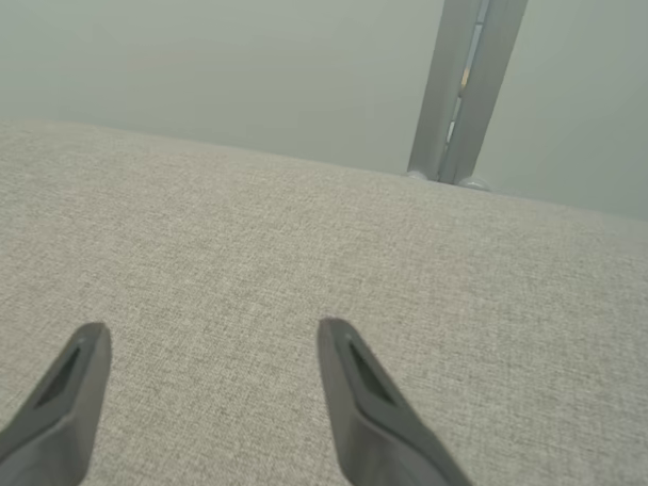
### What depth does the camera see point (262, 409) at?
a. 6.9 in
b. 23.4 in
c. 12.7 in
a

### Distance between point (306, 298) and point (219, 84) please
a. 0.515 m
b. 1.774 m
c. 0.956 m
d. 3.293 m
a

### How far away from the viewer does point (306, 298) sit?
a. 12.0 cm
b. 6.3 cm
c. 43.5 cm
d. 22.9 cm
d

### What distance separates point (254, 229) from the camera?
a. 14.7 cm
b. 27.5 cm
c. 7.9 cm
b

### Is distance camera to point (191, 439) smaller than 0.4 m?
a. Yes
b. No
a

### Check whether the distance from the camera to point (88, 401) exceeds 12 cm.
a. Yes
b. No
b

